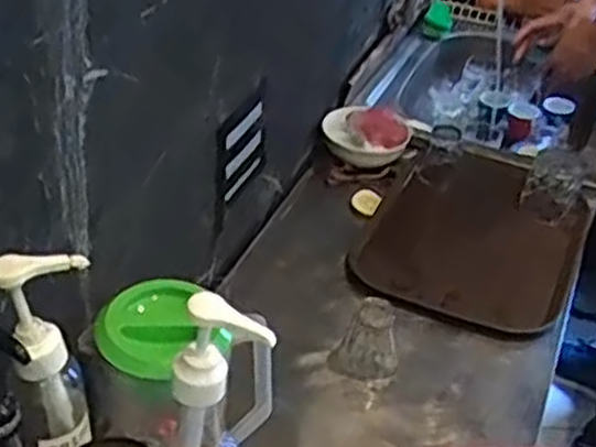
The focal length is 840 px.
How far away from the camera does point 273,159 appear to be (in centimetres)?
125.1

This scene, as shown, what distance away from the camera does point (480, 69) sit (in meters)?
1.711

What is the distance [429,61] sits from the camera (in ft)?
5.245

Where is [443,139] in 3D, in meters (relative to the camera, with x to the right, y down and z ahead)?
(0.240, -0.139, 1.386)

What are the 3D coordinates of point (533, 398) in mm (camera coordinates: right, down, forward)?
(298, 221, 1065)

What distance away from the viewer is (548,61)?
1.536m

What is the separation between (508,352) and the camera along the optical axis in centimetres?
109.9

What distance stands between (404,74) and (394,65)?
37 millimetres

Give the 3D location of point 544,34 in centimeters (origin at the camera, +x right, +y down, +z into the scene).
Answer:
(43.0, -33.0, 146.9)

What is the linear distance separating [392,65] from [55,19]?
3.224 ft

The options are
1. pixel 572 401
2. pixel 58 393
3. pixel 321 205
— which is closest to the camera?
pixel 58 393

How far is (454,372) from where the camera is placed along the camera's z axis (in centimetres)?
107.7

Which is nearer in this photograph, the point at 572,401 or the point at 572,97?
the point at 572,97

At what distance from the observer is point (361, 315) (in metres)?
1.047

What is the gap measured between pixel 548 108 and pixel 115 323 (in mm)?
1224

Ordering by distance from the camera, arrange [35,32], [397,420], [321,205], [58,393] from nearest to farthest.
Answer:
[35,32] < [58,393] < [397,420] < [321,205]

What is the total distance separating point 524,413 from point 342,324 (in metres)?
0.254

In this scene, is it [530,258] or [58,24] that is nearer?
[58,24]

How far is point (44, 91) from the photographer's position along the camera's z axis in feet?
2.170

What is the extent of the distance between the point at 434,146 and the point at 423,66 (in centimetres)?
25.6

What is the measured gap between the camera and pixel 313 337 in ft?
3.605

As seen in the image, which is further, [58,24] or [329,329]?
[329,329]

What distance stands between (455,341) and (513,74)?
2.444 feet
